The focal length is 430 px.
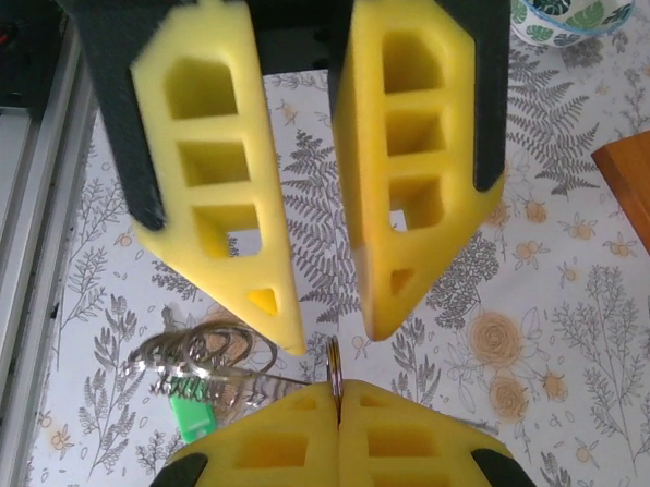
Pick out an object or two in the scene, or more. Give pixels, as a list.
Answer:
- keyring [335,360]
- short chain [204,360]

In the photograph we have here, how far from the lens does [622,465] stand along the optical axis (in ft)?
0.979

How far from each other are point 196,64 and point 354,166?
3.3 cm

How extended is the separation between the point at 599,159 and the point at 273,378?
337mm

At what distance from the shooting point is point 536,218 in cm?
35.2

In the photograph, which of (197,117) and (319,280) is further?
(319,280)

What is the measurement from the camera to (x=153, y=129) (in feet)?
0.225

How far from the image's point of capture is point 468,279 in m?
0.328

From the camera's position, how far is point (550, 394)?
308 mm

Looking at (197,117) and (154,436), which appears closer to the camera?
(197,117)

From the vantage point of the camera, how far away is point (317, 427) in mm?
71

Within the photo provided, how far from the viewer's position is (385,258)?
78mm

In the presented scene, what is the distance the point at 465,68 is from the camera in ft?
0.233

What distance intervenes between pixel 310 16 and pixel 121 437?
0.895ft

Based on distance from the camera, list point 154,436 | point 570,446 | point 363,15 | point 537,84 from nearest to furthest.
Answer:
1. point 363,15
2. point 154,436
3. point 570,446
4. point 537,84

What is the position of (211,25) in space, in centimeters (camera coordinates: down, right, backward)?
(-3.4, -1.8, -6.6)

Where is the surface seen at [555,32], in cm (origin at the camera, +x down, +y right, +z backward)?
(-18.5, 20.1, -36.3)

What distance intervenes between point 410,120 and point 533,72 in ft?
1.320
